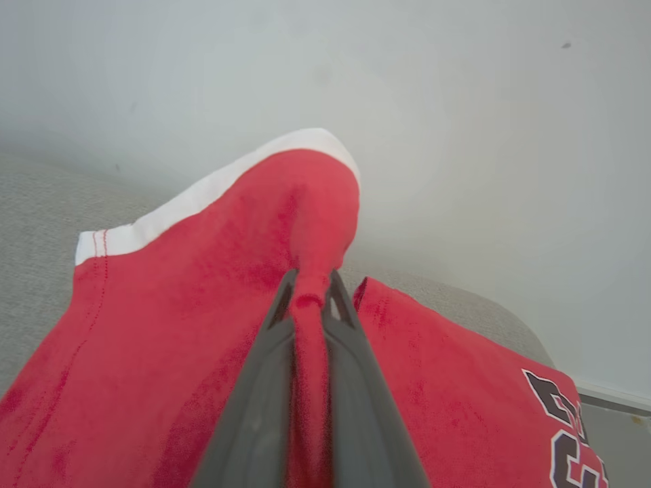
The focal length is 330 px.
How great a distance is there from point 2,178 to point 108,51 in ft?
0.580

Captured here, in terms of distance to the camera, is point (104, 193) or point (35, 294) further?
point (104, 193)

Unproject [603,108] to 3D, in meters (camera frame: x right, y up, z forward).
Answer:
(0.279, 0.136, 0.336)

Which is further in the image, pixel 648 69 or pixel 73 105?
pixel 73 105

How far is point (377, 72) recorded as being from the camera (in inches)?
13.27

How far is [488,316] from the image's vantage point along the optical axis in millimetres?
336

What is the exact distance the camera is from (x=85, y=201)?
26.2cm

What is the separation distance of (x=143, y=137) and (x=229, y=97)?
12.4cm

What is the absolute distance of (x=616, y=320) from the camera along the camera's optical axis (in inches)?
20.44

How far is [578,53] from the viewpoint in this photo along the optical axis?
1.016 feet

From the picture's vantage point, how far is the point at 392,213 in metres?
0.436

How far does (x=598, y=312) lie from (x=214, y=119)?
0.624m

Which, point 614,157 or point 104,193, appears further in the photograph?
point 614,157

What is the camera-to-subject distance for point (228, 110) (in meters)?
0.374

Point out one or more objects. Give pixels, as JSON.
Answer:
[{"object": "red garment", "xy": [192, 305]}]

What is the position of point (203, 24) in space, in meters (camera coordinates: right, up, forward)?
(-0.116, 0.207, 0.324)

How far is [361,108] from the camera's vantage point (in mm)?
359

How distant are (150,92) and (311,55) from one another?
0.181m
